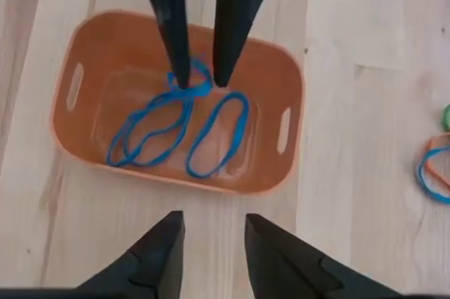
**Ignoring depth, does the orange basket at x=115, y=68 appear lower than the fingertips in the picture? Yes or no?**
No

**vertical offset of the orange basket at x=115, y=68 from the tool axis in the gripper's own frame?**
0.045m up

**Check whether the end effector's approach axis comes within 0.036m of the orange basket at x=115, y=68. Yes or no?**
No

